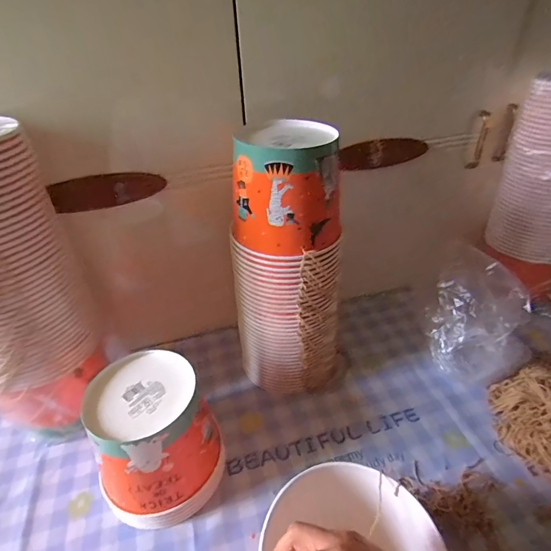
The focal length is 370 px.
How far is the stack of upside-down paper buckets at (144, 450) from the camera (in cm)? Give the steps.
Opposite edges: (131, 353), (178, 523)
True span ≈ 22.9 cm
Span in pixels = √((178 − 131)² + (523 − 353)²) = 176 px
Depth = focal length × true span / span in pixels = 370 × 22.9 / 176 = 48.1 cm
